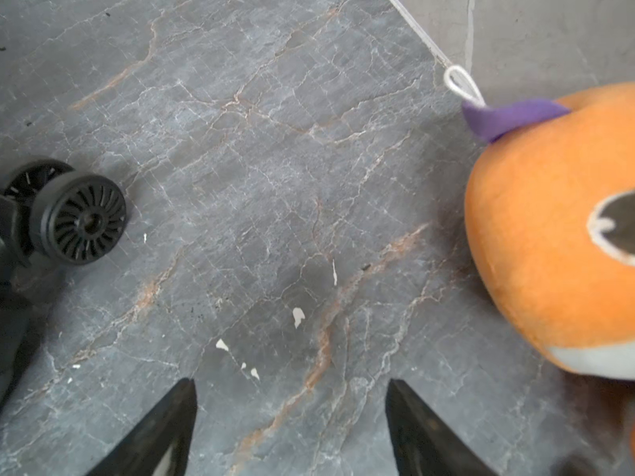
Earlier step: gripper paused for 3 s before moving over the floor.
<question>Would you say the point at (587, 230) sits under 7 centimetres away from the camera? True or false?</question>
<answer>False.</answer>
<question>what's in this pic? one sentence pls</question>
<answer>An orange plush toy sits on a gray marbled floor at the right, with a black caster wheel at the left and two dark gripper fingers at the bottom edge.</answer>
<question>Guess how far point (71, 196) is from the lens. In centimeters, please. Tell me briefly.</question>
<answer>Depth: 13.1 centimetres.</answer>
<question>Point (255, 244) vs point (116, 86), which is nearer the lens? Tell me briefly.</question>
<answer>Closer: point (255, 244)</answer>
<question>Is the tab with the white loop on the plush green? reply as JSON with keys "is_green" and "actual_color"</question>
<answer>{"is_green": false, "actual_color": "purple"}</answer>
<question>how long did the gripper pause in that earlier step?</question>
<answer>It paused for 3 s.</answer>
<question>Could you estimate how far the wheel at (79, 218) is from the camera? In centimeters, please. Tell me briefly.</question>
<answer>Roughly 13.7 centimetres from the viewpoint.</answer>
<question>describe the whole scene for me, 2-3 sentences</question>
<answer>The camera looks down at a gray, marble-patterned floor with white and brownish veins and a few small white marks. A rounded orange plush with a purple tab and a white loop is partly in frame on the right, and a black twin-wheel caster is on the left. The dark tips of the gripper reach in from the bottom and aren't holding anything.</answer>
